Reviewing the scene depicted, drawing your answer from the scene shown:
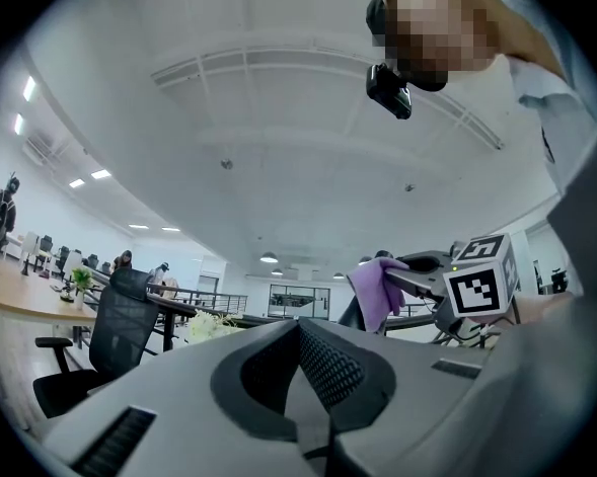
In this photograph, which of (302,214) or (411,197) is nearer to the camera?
(411,197)

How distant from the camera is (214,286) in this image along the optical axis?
5.137m

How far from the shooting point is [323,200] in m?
3.801

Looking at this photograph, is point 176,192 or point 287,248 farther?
point 287,248

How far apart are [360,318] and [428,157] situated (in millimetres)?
3526

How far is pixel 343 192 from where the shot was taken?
3502mm

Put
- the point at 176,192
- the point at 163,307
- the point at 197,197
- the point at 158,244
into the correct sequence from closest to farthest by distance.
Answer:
the point at 163,307, the point at 176,192, the point at 197,197, the point at 158,244

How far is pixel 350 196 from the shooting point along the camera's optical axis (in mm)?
3591

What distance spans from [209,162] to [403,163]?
3.918 meters

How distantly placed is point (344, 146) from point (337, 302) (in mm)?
5815

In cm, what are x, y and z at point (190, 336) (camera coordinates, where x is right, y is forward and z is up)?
(-23.2, 25.1, -20.8)

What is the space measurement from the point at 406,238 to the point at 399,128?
14.023ft

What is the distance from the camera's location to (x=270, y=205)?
13.311 ft

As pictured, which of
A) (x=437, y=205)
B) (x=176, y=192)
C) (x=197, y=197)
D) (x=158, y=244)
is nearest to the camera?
(x=176, y=192)

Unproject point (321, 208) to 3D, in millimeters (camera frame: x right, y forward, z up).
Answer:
(632, 4090, 830)

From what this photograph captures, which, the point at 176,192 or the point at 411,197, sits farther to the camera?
the point at 411,197

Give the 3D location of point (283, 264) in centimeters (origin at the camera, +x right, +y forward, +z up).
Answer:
(-63.3, 626.9, -109.6)

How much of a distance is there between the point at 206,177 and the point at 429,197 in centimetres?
529.4

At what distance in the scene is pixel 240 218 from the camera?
15.201 ft

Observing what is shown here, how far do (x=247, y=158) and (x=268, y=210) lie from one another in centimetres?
171.4

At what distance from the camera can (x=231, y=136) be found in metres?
2.264

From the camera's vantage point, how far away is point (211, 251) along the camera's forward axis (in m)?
4.024

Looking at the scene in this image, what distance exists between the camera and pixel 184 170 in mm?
2289
